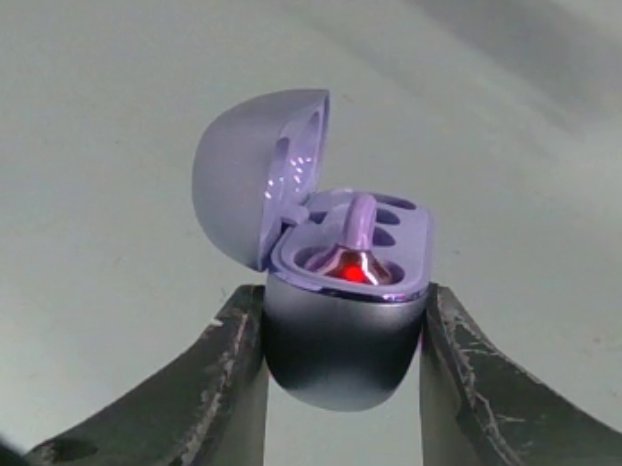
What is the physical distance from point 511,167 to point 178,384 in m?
0.403

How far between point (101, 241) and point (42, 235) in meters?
0.033

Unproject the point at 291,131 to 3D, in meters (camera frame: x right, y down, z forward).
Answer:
(-0.003, -0.017, 0.133)

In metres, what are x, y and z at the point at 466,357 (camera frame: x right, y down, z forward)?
(0.021, 0.016, 0.101)

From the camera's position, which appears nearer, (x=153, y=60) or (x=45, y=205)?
(x=45, y=205)

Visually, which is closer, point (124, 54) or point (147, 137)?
point (147, 137)

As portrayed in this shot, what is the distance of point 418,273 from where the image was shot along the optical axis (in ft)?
0.411

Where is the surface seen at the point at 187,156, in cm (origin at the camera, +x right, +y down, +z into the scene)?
(-7.3, -4.6, 46.5)

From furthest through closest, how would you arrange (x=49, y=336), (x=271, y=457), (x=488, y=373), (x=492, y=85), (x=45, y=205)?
(x=492, y=85)
(x=45, y=205)
(x=49, y=336)
(x=488, y=373)
(x=271, y=457)

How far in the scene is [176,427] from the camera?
83mm

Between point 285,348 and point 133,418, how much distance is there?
0.045 metres

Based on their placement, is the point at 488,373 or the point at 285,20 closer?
the point at 488,373

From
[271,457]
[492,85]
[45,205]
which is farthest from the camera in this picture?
[492,85]

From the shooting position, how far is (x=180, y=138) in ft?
1.551

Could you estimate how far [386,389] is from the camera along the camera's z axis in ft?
0.307

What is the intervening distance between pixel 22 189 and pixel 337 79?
203mm

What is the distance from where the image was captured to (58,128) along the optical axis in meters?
0.475

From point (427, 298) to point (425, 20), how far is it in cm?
44.1

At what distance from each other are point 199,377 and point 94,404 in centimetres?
31.2

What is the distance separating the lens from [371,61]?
1.677 feet

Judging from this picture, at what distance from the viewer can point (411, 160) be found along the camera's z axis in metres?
0.469

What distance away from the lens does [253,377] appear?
105 millimetres

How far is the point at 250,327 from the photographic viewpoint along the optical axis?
124mm
